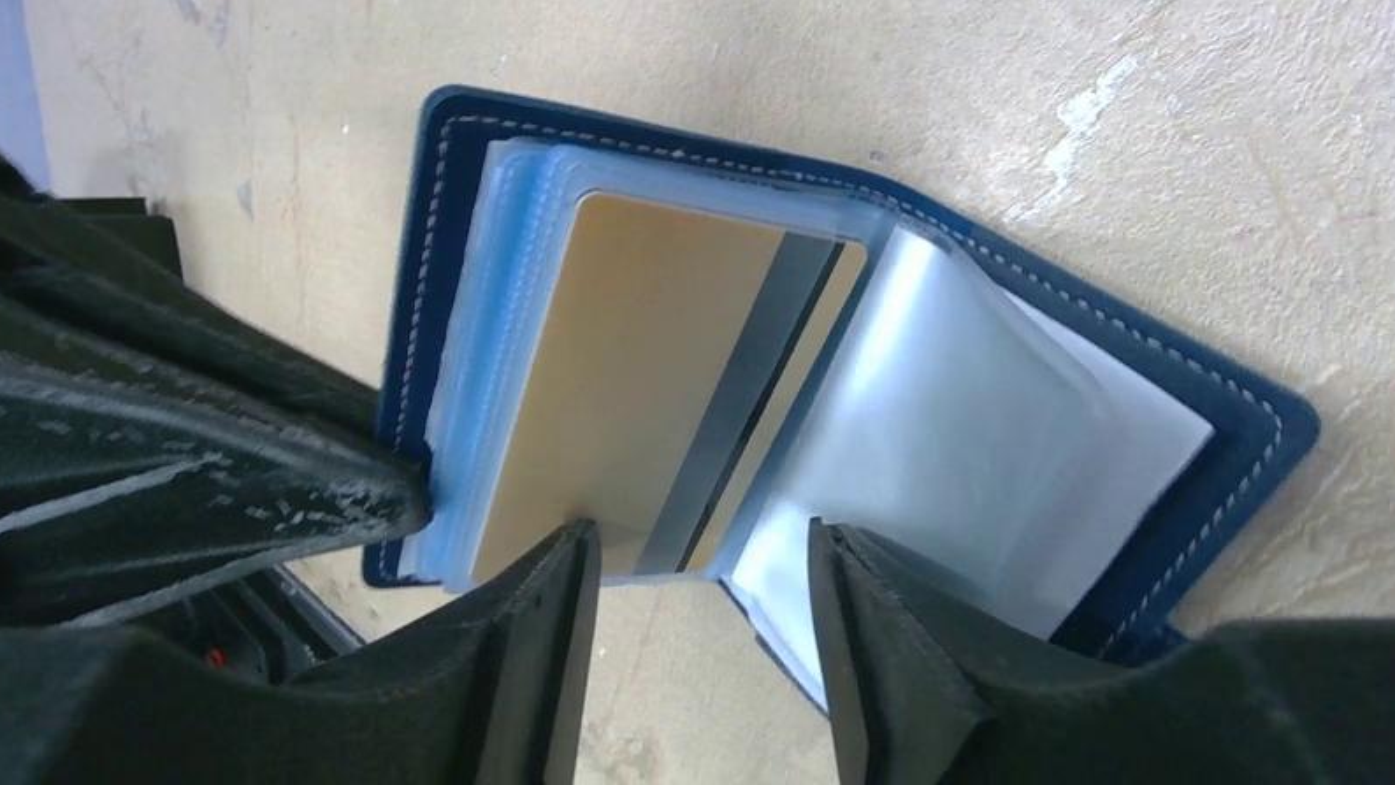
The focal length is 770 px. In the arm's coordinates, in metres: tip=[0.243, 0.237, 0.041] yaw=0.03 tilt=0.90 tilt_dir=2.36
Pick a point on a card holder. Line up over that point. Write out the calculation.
Card holder: at (1262, 420)
Spot straight below the gripper: (732, 497)
Offset right in the image ≈ 0.084 m
Offset up in the image ≈ 0.026 m
Image right, in the arm's axes = (cos(yaw), sin(yaw)) = (cos(0.03), sin(0.03)) = (1.000, 0.030)
Image up, in the arm's axes = (-sin(yaw), cos(yaw)) = (-0.030, 1.000)
Move = offset right * image right + offset up * image up = 0.084 * (1.000, 0.030) + 0.026 * (-0.030, 1.000) = (0.083, 0.029) m
Goal = tip + move = (0.243, 0.237) + (0.083, 0.029) = (0.326, 0.266) m
Distance to move = sqrt(0.083^2 + 0.029^2) = 0.088 m
Lined up to begin with (within 0.02 m)? 0.088 >= 0.02, so no
